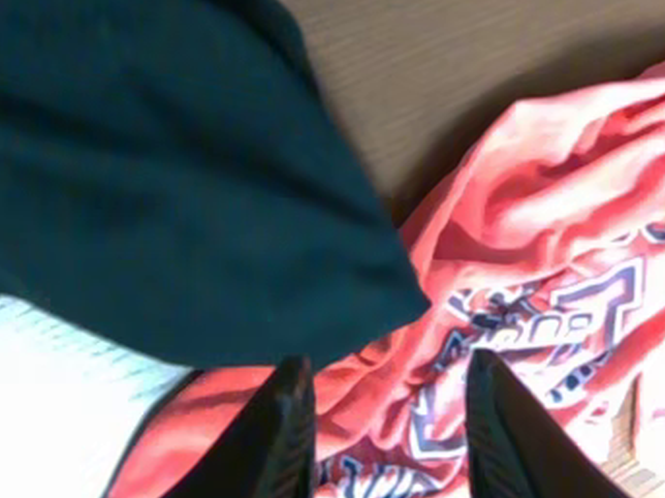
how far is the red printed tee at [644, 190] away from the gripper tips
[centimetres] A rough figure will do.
31 centimetres
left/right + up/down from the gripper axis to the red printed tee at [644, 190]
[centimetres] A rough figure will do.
right by 15 centimetres and down by 9 centimetres
